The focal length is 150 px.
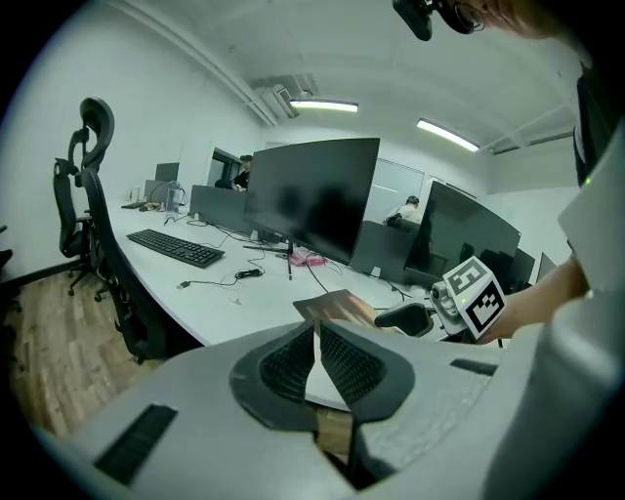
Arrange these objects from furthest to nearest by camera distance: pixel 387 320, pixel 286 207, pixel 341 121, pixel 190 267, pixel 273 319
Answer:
pixel 341 121 > pixel 286 207 > pixel 190 267 > pixel 273 319 > pixel 387 320

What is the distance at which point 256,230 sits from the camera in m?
0.779

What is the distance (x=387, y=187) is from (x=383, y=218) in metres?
0.632

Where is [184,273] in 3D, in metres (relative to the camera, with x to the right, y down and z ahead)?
(-0.353, 0.072, 0.324)

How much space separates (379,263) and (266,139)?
149.97 inches

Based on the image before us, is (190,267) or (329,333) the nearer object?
(329,333)

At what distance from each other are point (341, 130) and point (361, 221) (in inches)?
129.48

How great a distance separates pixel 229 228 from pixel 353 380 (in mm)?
957

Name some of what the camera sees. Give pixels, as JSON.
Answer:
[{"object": "black chair", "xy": [87, 226]}]

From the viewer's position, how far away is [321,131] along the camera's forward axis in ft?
8.790

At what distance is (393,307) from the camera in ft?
0.846

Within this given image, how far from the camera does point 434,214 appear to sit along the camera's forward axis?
45.5cm

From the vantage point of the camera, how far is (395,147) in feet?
7.968

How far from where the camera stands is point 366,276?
0.661m

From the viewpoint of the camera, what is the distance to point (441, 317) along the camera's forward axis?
159 mm

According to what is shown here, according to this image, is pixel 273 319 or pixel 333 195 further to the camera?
pixel 333 195

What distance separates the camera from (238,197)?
31.04 inches

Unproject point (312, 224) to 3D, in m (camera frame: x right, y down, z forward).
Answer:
(-0.005, -0.078, 0.482)
